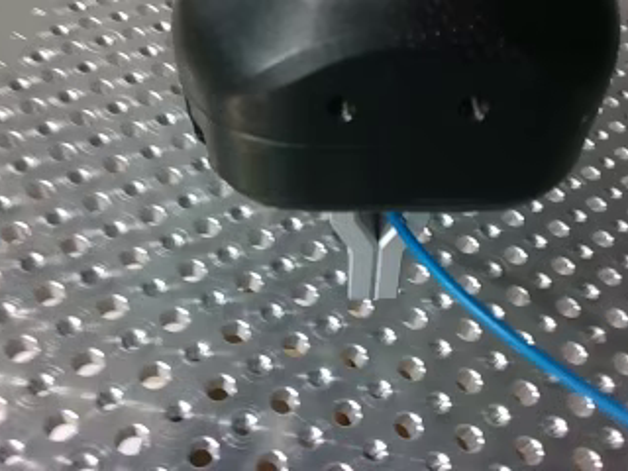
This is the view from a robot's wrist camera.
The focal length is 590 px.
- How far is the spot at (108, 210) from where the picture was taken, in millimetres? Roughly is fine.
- 218 mm
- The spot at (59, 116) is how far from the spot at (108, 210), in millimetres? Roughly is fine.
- 52 mm
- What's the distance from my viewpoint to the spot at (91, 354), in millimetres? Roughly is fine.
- 184 mm
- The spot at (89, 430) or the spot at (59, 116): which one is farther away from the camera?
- The spot at (59, 116)
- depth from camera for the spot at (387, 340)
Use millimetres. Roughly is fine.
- 207 mm
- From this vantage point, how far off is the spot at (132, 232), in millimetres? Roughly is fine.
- 214 mm
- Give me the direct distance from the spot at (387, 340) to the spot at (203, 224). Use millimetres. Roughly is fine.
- 80 mm
